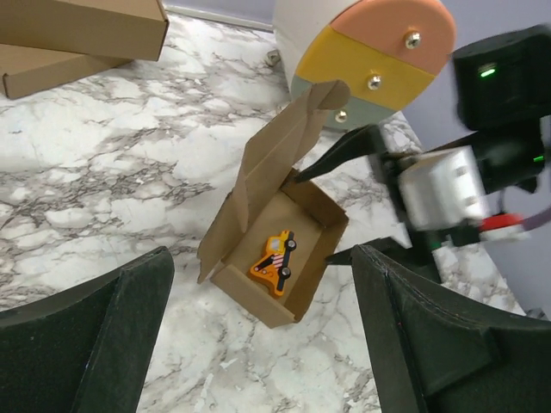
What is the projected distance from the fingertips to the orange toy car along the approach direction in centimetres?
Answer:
11.9 cm
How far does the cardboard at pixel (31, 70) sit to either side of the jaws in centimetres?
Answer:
Left: 25.0 cm
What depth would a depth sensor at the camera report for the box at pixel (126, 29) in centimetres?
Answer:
38.1 cm
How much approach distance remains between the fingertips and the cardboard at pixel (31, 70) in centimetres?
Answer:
25.8 cm
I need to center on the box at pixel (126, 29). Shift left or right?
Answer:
Left
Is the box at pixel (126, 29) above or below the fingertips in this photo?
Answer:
Above
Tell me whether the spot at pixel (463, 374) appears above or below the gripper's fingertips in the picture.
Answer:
Below
